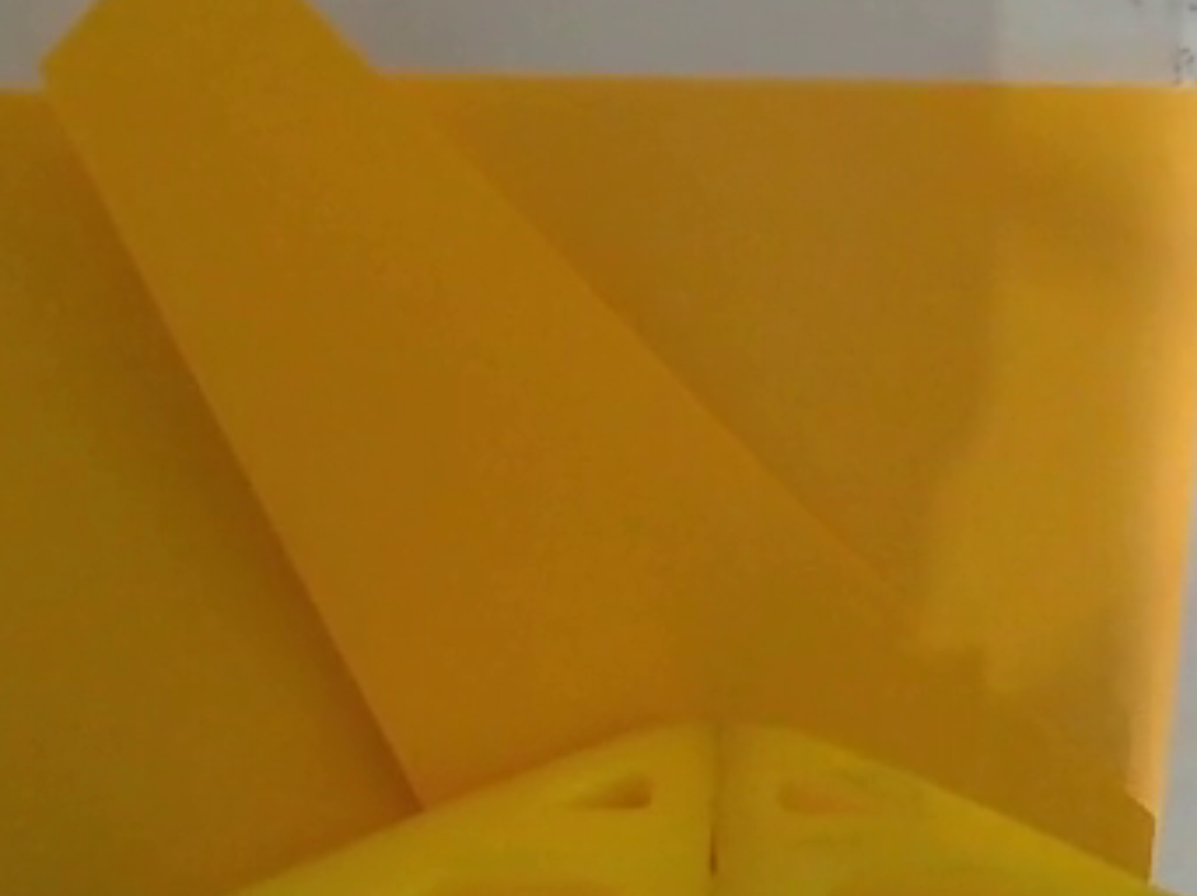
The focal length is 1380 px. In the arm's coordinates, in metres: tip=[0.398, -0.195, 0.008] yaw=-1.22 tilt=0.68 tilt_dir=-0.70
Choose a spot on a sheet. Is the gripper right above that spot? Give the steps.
Sheet: pixel (915, 309)
Spot straight below the gripper: (712, 795)
Offset right in the image ≈ 0.016 m
Offset up in the image ≈ 0.034 m
Image right, in the arm's axes = (cos(yaw), sin(yaw)) = (cos(-1.22), sin(-1.22)) = (0.344, -0.939)
Image up, in the arm's axes = (-sin(yaw), cos(yaw)) = (0.939, 0.344)
Move = offset right × image right + offset up × image up = 0.016 × (0.344, -0.939) + 0.034 × (0.939, 0.344) = (0.037, -0.003) m
New position = tip + move = (0.398, -0.195) + (0.037, -0.003) = (0.435, -0.198) m
Length of the move = √(0.037² + (-0.003)²) = 0.037 m
Lined up (within 0.02 m)? 0.037 ≥ 0.02, so no
